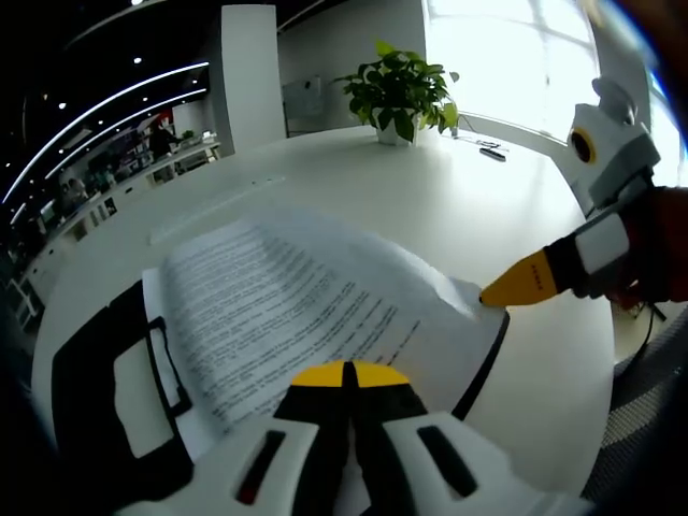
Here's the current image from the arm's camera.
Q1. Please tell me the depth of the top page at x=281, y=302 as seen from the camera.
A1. 15.9 centimeters

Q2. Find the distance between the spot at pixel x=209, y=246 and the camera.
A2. 22.3 centimeters

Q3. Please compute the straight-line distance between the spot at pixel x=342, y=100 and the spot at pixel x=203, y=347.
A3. 305.6 centimeters

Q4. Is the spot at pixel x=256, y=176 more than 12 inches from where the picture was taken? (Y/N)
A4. Y

